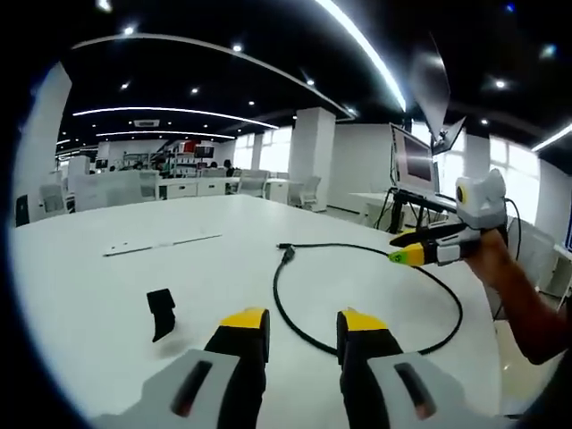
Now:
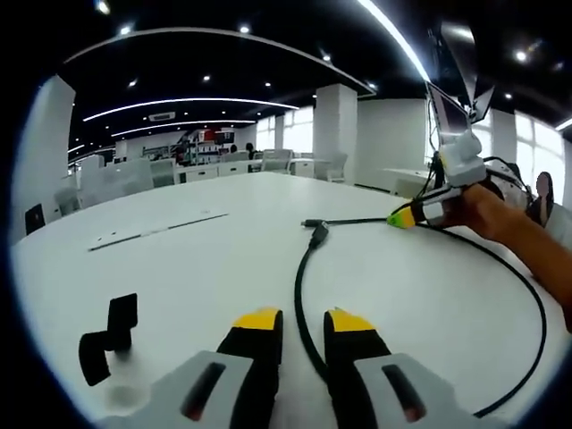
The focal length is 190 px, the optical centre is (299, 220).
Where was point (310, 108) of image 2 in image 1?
[289, 128]
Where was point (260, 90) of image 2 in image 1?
[243, 108]
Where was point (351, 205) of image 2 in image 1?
[316, 231]
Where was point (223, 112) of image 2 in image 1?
[206, 125]
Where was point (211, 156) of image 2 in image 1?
[188, 169]
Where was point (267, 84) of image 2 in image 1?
[251, 102]
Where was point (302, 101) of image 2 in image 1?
[282, 121]
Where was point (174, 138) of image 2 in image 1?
[155, 147]
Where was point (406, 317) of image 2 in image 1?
[340, 302]
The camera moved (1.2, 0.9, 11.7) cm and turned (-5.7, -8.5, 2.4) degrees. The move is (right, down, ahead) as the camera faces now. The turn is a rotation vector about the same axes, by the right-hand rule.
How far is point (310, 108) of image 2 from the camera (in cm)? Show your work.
Match in image 1: (289, 128)
Lens distortion: too large to triangulate
Depth by eye ≈ 536.3 cm
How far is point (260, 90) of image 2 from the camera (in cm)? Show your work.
Match in image 1: (243, 108)
Lens distortion: too large to triangulate
Depth by eye ≈ 427.7 cm
